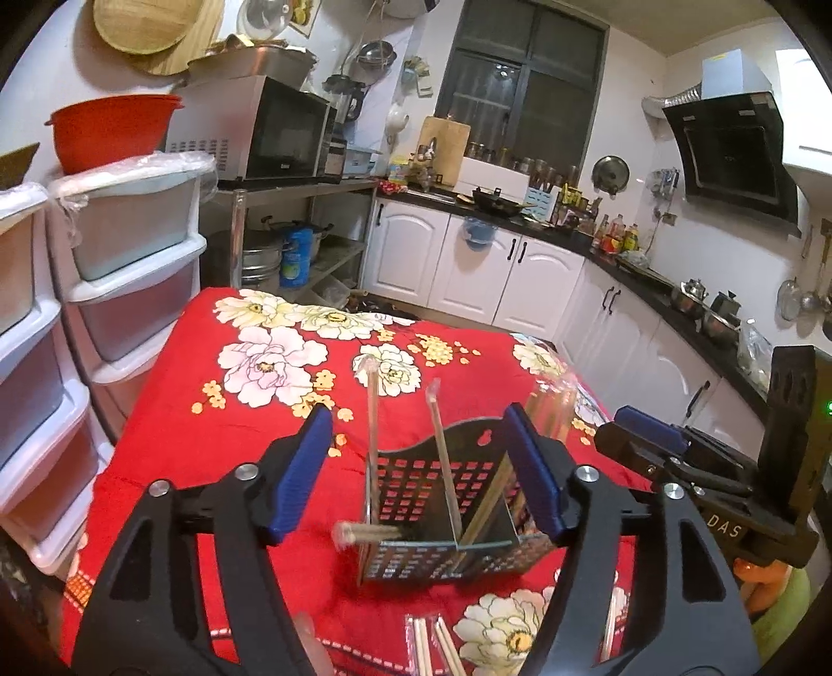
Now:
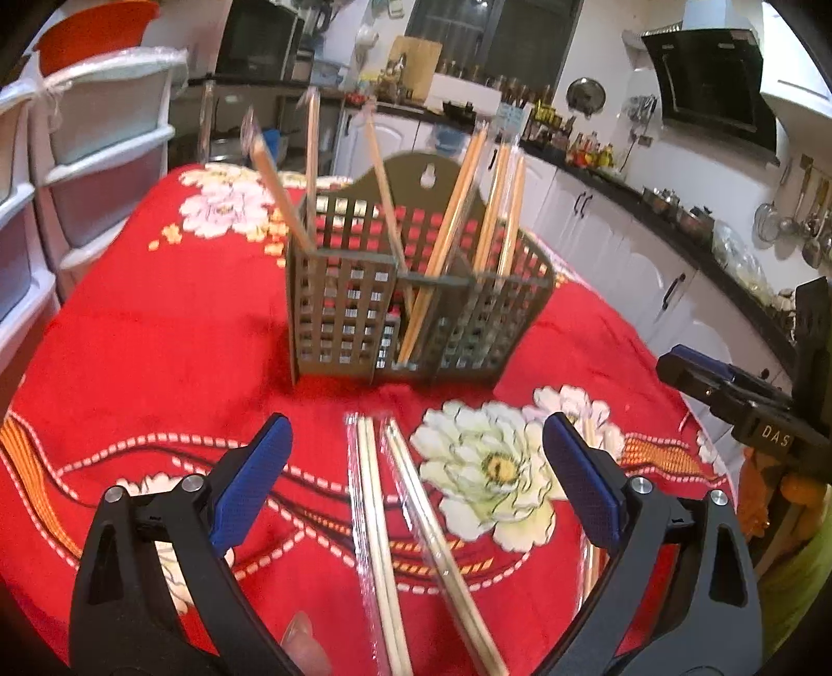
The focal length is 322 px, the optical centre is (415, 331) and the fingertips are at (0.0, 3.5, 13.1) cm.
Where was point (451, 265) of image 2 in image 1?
[497, 516]
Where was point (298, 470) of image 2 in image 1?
[369, 656]
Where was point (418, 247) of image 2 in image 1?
[468, 483]
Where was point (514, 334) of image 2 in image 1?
[543, 551]
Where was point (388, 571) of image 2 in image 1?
out of view
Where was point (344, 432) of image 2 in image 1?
[403, 629]
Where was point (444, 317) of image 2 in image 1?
[488, 556]
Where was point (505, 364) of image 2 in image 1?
[533, 563]
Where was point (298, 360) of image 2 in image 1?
[364, 576]
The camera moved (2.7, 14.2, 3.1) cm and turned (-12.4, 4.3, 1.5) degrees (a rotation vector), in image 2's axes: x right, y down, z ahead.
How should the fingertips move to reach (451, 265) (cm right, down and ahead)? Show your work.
In image 1: (497, 516)
Lens distortion: too large to triangulate
Estimated depth ≈ 22.2 cm
Right of the camera = (x - centre x) × depth / focal length = (451 - 415) × 22.2 / 322 = 2.5 cm
Down from the camera = (y - centre y) × depth / focal length = (265 - 331) × 22.2 / 322 = -4.6 cm
Offset = (right, down, depth) - fingertips = (2.5, -4.6, 22.2) - (0.0, 3.5, 13.1) = (2.5, -8.1, 9.1) cm
Between the fingers? no
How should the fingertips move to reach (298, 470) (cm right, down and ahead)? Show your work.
In image 1: (369, 656)
Lens distortion: too large to triangulate
Estimated depth ≈ 17.4 cm
Right of the camera ≈ -7.1 cm
Down from the camera ≈ 8.5 cm
Offset = (right, down, depth) - fingertips = (-7.1, 8.5, 17.4) - (0.0, 3.5, 13.1) = (-7.1, 5.0, 4.3) cm
Between the fingers? no
